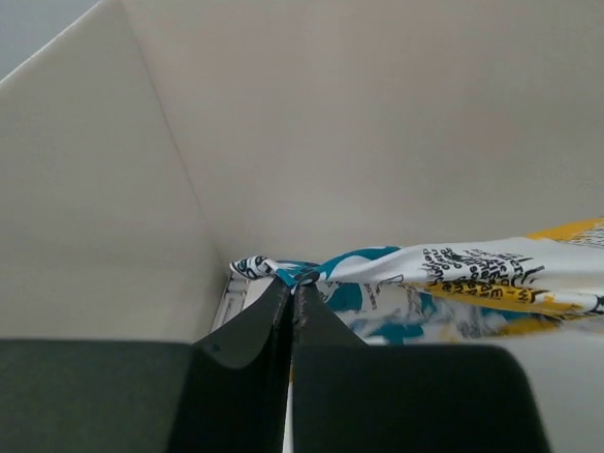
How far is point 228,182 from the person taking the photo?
65.6 cm

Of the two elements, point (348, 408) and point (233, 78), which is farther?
point (233, 78)

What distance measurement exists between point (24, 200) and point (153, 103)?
0.772ft

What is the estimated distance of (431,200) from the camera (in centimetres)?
60.7

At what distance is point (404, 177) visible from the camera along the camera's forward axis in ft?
1.912

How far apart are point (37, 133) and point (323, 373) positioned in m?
0.419

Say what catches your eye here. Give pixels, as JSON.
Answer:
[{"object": "fabric", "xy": [436, 275]}]

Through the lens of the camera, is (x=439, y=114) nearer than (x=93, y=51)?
No

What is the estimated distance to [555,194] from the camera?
0.560 m

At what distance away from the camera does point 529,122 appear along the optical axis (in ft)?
1.586

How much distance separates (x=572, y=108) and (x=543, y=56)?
0.265 ft

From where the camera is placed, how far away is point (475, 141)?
517mm

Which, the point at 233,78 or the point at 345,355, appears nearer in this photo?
the point at 345,355

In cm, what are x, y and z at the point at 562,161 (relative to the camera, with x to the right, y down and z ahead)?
(34.1, -8.4, 51.7)

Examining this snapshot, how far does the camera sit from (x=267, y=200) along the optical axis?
0.670 m

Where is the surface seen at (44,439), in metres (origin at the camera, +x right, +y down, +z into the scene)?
(-0.019, 0.016, 0.030)

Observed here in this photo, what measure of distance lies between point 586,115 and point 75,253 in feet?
1.949

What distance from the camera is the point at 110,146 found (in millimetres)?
466
